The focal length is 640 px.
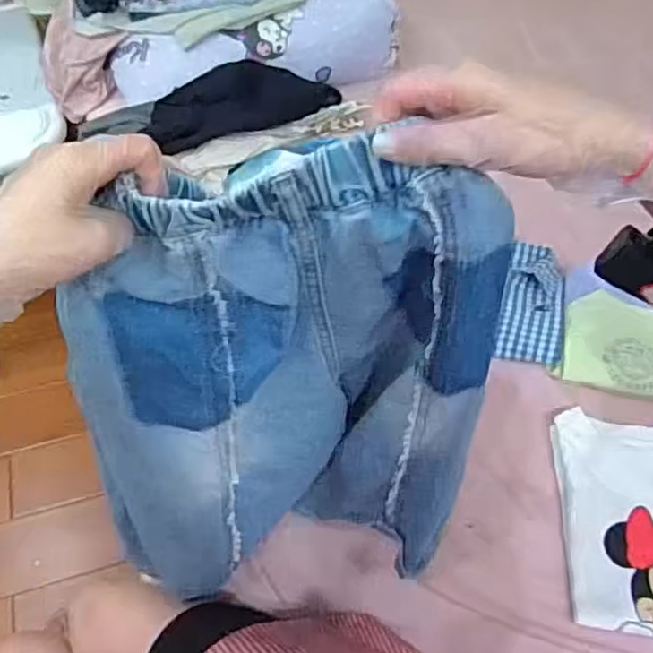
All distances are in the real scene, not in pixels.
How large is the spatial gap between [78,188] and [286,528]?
0.53 metres

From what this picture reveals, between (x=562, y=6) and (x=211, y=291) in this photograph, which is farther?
(x=562, y=6)

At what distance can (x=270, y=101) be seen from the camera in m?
1.14

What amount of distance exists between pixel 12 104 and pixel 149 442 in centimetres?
111.0

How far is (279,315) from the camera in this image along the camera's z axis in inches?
17.15

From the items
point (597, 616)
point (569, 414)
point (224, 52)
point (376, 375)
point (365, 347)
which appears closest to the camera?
point (365, 347)

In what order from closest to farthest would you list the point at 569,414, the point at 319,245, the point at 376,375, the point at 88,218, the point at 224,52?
the point at 88,218 < the point at 319,245 < the point at 376,375 < the point at 569,414 < the point at 224,52

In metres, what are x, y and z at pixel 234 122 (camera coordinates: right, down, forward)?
(-0.165, -0.365, 1.132)

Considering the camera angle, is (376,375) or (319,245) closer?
(319,245)

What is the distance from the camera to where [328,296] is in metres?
0.44

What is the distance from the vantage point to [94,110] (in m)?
1.27

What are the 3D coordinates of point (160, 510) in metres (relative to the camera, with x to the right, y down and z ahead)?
(-0.143, 0.158, 0.550)

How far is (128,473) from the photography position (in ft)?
1.67

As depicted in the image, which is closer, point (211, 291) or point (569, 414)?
point (211, 291)

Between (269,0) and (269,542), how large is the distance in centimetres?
95.9

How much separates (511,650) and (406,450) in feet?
0.99

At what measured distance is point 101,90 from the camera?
1256mm

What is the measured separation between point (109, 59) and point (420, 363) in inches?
41.40

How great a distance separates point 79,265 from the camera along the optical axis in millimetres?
330

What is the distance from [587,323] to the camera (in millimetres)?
891

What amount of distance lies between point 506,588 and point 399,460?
0.27 m

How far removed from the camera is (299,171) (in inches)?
13.77

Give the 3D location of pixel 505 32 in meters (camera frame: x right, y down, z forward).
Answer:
(0.397, -0.653, 1.435)
